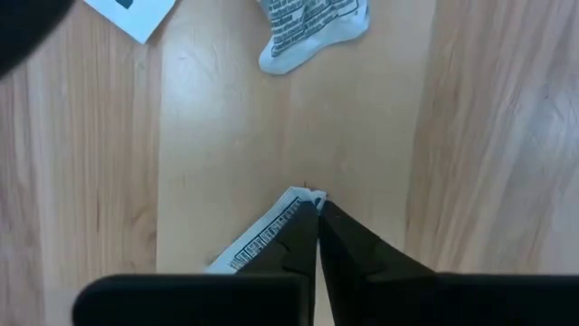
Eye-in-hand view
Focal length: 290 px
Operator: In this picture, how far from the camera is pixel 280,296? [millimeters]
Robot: 35 mm
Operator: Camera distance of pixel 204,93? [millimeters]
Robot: 91 mm
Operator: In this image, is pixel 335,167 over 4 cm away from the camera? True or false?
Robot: True
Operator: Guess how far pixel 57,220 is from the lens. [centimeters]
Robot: 9.9 cm
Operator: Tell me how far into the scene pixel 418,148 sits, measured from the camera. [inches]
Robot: 3.8 in
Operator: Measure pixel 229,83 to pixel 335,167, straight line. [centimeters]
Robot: 4.3 cm
